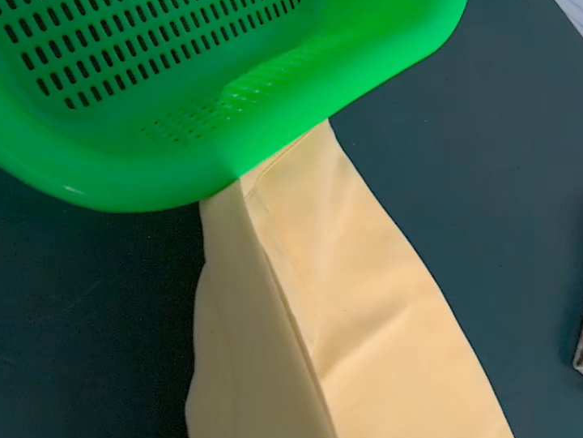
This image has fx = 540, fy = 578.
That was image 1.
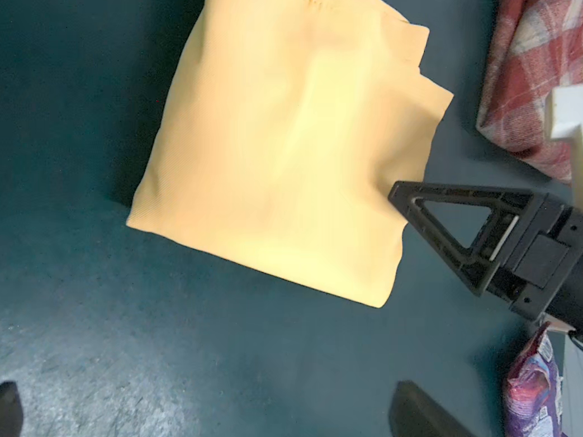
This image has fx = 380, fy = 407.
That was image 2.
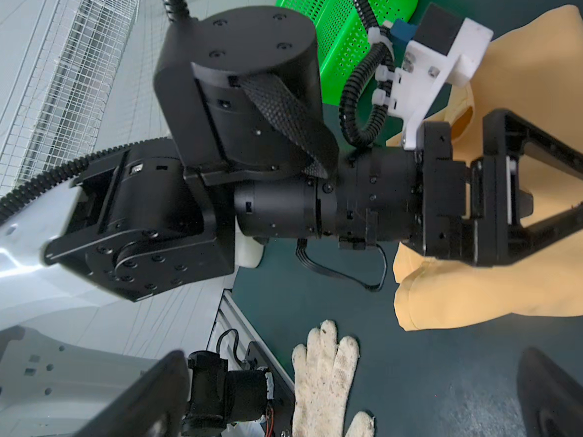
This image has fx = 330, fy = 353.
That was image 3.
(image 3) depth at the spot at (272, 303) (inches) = 24
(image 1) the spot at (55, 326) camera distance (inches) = 11
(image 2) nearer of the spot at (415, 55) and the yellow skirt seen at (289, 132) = yellow skirt seen at (289, 132)
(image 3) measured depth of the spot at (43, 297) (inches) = 8
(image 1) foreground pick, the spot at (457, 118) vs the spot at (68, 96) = spot at (68, 96)
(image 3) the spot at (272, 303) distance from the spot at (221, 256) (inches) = 18
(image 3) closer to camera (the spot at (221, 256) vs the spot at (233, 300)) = spot at (221, 256)
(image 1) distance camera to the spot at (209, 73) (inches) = 12
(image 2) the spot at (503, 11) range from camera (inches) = 18
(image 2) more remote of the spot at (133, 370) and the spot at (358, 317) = spot at (358, 317)
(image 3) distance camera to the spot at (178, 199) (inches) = 7
